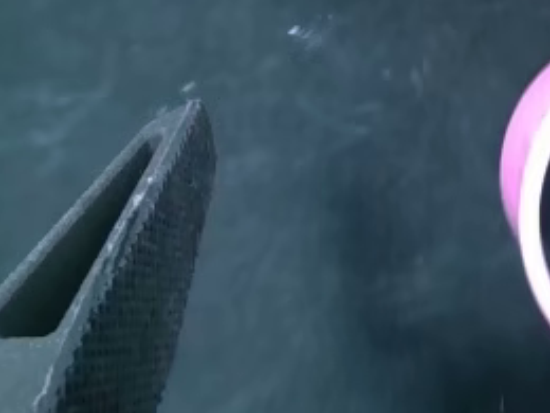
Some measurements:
Tell me which of the spot at (280,3) and the spot at (144,344) sits nearer to the lens.
the spot at (144,344)
Next: the spot at (62,382) or the spot at (337,94), which is closer to the camera?
the spot at (62,382)
The spot at (472,96) — depth (centimeters)?
roughly 18 cm
